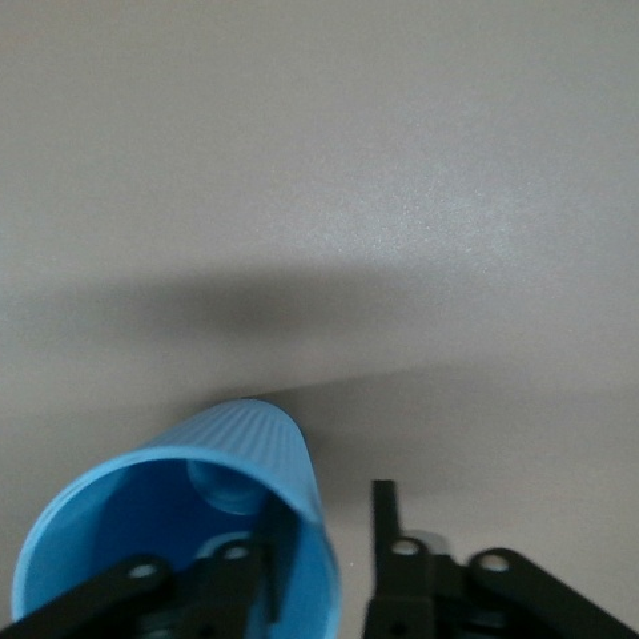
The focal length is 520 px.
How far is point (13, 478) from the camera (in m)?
0.237
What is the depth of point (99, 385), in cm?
23.3
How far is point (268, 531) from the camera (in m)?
0.130
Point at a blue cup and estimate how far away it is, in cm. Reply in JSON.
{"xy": [195, 489], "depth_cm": 23.7}
